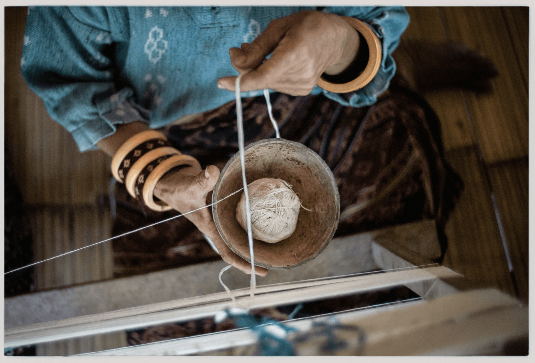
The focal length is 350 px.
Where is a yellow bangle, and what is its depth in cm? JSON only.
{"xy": [369, 66], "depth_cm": 37.7}
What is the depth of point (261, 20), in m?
0.414
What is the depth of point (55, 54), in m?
0.390
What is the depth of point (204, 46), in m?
0.419
